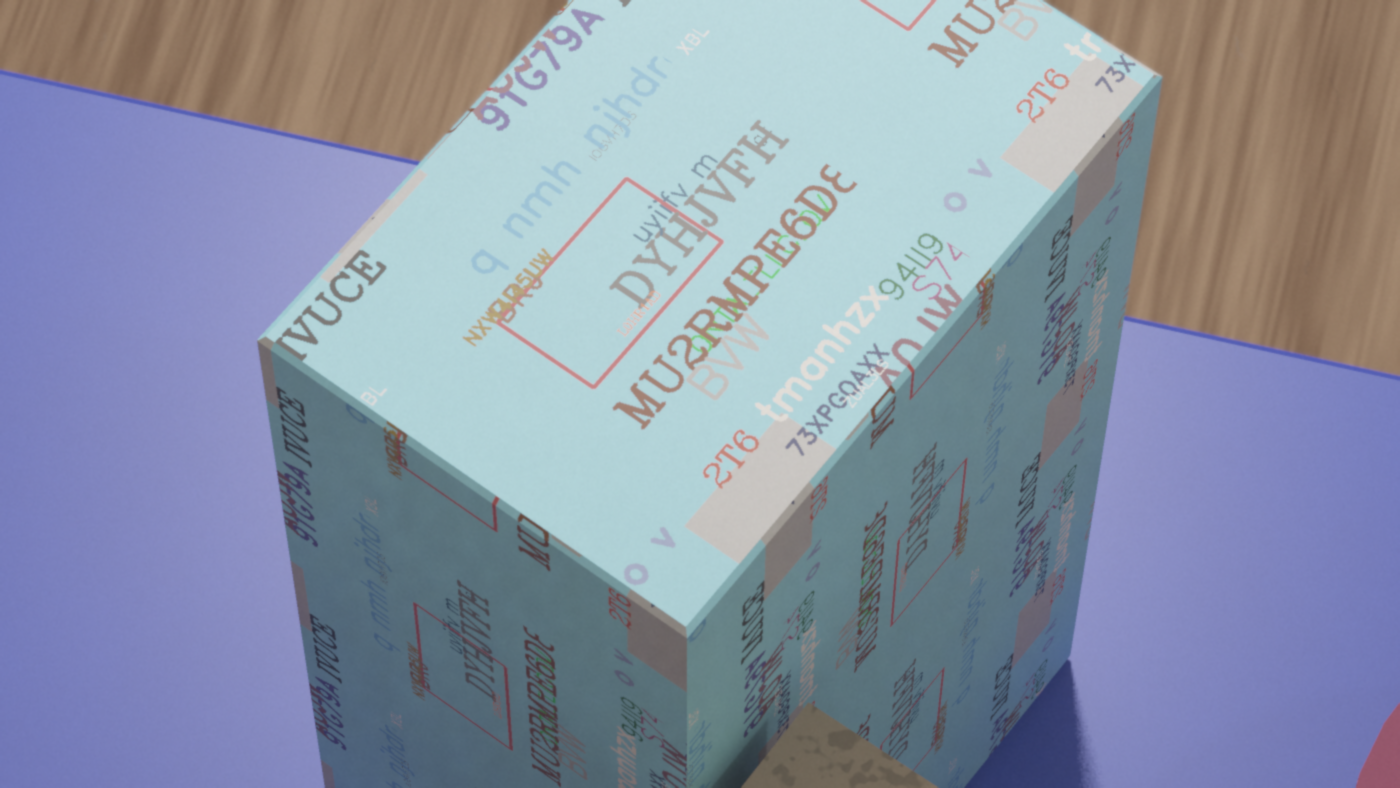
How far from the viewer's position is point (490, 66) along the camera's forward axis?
64.77 inches

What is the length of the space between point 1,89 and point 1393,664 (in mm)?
239

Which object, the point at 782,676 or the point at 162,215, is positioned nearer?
the point at 782,676

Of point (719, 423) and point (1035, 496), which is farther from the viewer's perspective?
point (1035, 496)

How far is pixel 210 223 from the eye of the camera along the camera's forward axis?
80.2cm

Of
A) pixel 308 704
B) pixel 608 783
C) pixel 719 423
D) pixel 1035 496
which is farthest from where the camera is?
pixel 308 704

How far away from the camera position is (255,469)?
0.78 meters

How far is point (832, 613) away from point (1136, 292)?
0.98 meters

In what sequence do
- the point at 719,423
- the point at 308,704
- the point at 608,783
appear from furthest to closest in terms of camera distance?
1. the point at 308,704
2. the point at 608,783
3. the point at 719,423

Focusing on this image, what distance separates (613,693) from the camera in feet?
2.01

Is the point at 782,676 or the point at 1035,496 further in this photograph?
the point at 1035,496

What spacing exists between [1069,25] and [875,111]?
2.7 cm

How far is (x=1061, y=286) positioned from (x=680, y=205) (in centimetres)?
5.5

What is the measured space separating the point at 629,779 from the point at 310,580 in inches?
2.07

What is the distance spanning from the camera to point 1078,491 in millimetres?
709

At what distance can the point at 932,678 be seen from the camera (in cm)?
69.8

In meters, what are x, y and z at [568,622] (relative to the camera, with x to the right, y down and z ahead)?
(-0.016, 0.027, 0.605)

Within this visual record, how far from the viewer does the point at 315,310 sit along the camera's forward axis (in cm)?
60.3

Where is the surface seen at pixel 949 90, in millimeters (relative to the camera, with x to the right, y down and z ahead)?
(30, -37, 618)

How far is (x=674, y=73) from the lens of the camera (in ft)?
2.03

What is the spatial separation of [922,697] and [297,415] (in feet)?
0.41

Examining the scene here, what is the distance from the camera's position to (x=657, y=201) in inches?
24.04

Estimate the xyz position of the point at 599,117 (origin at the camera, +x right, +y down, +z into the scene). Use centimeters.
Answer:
(-1.2, -3.3, 61.6)
